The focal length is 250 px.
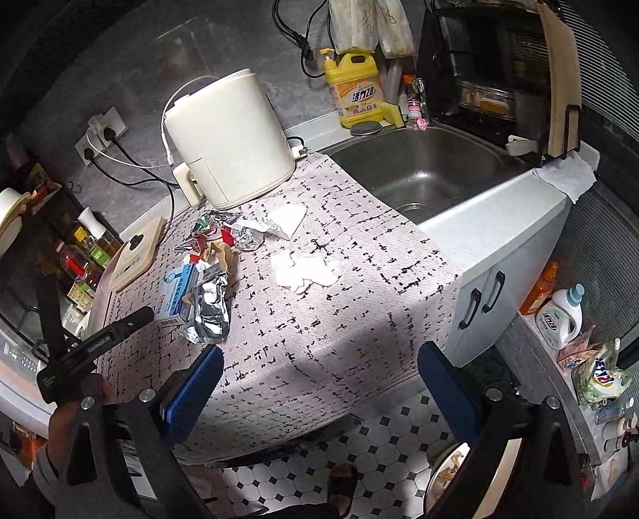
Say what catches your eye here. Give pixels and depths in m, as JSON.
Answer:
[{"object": "sink", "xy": [419, 172], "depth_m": 0.586}]

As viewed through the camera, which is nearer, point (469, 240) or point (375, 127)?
point (469, 240)

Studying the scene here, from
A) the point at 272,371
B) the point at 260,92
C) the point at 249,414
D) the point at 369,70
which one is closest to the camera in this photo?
the point at 272,371

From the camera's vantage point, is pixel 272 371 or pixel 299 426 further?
pixel 299 426

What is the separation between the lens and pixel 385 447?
83.8cm

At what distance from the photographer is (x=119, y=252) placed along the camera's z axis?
54.6 centimetres

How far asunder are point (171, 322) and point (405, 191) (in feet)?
2.009

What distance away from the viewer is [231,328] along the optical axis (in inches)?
11.47

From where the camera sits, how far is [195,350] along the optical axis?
0.284 metres

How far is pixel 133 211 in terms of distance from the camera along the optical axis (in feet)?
1.899

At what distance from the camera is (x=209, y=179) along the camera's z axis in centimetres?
41.8

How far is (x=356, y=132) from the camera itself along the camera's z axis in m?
0.546

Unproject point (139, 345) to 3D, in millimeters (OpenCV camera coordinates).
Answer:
(-310, 125, 326)

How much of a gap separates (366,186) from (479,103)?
1.195 ft

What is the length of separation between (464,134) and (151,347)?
2.489 ft

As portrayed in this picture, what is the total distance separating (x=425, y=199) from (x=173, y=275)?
0.606m

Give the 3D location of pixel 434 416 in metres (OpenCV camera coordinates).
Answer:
(0.503, 0.623, 0.853)

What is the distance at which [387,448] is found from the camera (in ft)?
2.724
